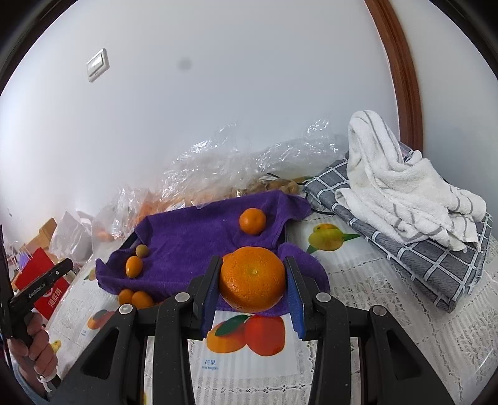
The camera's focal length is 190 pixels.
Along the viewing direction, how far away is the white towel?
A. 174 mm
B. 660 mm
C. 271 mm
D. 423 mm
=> A
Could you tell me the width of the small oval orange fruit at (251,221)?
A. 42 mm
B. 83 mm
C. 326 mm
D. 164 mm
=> A
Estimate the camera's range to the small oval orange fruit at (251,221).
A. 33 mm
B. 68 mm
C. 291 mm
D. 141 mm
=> C
